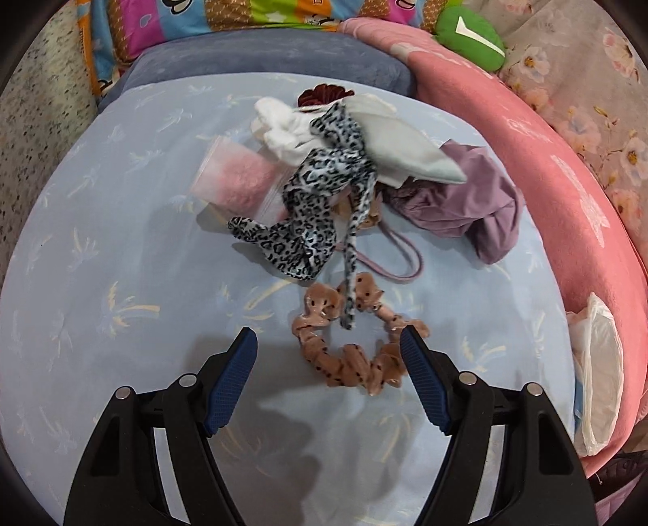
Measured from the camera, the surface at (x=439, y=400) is 7 cm away.
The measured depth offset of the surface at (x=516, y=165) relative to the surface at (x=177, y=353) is 22 cm.
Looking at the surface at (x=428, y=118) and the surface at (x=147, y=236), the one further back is the surface at (x=428, y=118).
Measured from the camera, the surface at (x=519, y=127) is 33 cm away.
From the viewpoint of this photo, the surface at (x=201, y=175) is 12 cm away.
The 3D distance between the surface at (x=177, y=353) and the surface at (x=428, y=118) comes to 41 cm.
